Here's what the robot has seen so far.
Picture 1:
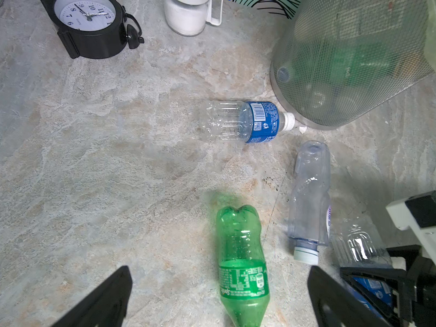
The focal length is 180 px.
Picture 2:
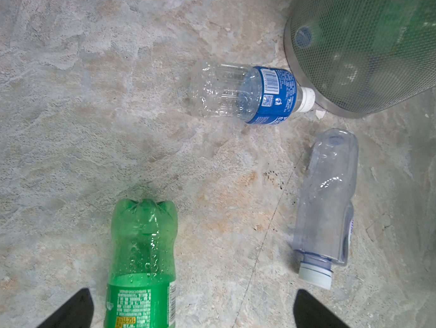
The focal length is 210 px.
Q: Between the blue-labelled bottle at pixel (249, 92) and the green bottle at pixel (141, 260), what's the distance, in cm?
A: Roughly 19.5 cm.
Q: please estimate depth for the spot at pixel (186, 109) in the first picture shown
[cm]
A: Roughly 33.0 cm.
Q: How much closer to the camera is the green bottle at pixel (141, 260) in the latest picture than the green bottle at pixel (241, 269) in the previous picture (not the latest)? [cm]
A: 3.2 cm.
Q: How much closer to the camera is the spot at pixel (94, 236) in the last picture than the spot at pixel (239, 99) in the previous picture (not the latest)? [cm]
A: 15.9 cm.
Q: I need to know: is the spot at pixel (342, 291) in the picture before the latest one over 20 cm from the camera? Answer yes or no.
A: No.
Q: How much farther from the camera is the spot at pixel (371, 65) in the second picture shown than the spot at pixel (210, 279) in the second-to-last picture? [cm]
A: 4.2 cm.
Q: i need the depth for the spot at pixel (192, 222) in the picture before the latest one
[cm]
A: Roughly 27.1 cm.
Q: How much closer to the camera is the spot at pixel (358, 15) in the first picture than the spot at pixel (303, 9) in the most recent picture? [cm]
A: 11.5 cm.
